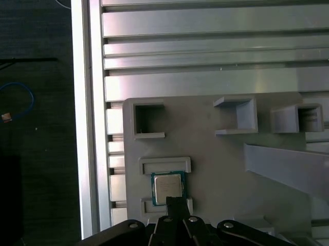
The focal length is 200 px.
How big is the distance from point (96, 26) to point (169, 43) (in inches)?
3.61

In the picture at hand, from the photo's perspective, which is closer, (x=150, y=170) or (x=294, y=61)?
(x=150, y=170)

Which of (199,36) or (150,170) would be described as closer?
(150,170)

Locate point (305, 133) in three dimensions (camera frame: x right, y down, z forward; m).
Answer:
(0.175, 0.010, 0.250)

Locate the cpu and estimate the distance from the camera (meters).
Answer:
(168, 186), 0.223 meters

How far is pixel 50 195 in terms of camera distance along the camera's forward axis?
1078mm

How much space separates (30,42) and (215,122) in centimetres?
126.3

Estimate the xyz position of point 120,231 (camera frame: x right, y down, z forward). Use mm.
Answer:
(-21, 51, 98)

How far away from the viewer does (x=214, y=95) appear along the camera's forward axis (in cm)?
24.3

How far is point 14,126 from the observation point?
1.090 metres

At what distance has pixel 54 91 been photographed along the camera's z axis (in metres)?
1.103

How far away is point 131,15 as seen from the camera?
24.9cm

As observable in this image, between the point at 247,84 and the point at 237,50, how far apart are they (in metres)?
0.045

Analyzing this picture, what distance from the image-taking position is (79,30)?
0.247 m

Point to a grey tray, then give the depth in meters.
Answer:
(220, 170), 0.239 meters

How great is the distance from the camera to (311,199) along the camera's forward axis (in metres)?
0.247

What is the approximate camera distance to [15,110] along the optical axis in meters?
1.095

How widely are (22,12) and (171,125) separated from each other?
4.379 ft
